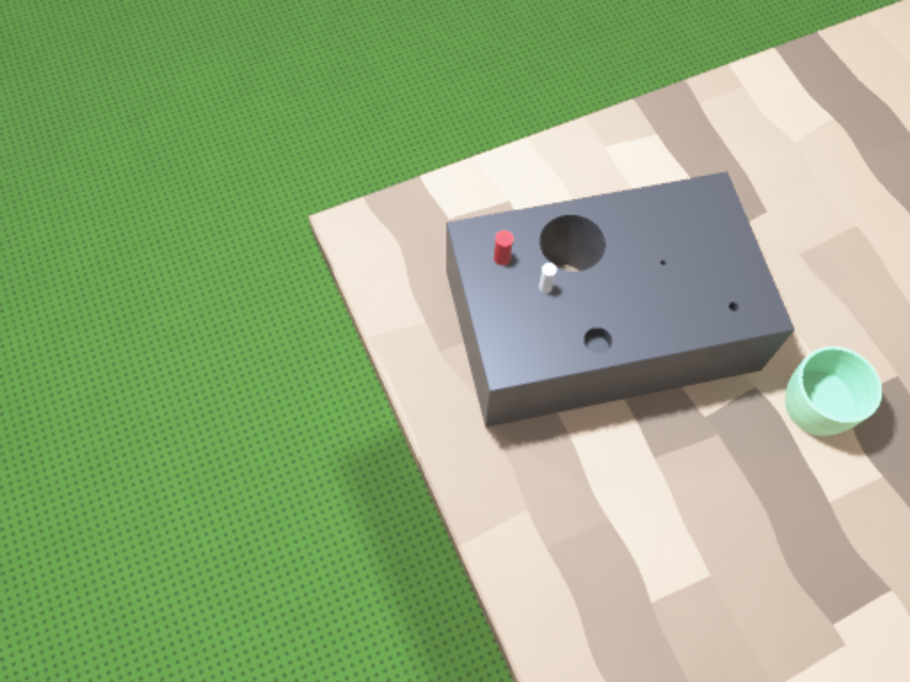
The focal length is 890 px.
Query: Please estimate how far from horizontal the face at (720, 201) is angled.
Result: 0 degrees
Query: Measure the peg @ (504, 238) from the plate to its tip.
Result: 2.6 centimetres
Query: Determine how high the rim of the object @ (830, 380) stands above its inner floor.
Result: 3.2 centimetres
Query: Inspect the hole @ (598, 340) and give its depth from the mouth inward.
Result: 1.3 centimetres
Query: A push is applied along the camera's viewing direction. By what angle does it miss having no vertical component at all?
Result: 65 degrees
